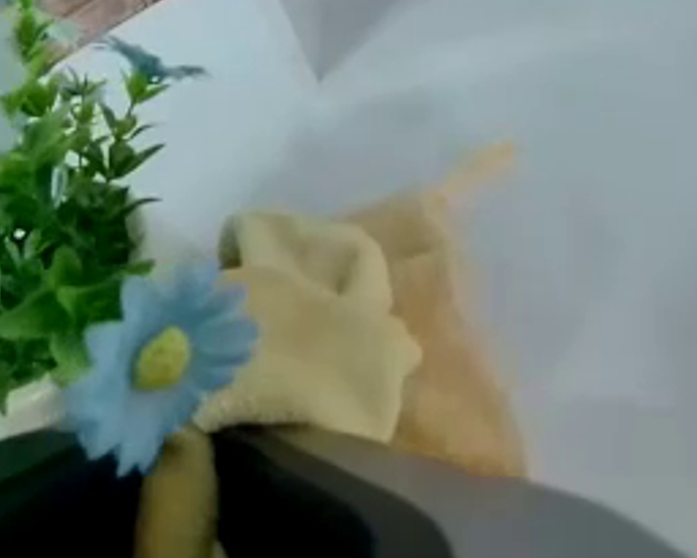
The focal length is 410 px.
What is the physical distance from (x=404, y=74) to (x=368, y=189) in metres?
0.10

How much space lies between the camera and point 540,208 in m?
0.20

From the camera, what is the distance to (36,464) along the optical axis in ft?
0.20

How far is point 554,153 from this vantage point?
0.20 meters

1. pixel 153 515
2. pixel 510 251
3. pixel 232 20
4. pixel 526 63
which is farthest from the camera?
pixel 232 20

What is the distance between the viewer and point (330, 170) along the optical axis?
9.62 inches

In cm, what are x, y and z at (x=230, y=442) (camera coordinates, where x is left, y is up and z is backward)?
(2.7, -4.1, -9.9)

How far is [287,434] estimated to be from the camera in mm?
102

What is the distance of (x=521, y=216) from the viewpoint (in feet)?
0.64

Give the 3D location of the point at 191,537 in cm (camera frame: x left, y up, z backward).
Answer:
(3.4, -6.7, -9.5)

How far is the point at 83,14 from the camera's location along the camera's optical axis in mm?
458

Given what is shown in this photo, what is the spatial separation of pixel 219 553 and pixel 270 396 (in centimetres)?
4.7

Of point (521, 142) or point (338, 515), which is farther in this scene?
point (521, 142)

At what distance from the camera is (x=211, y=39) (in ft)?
1.22

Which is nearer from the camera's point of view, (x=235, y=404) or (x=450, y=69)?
(x=235, y=404)

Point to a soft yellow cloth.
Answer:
(341, 322)

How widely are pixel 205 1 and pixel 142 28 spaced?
0.334 feet

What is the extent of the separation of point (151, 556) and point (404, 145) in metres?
0.22
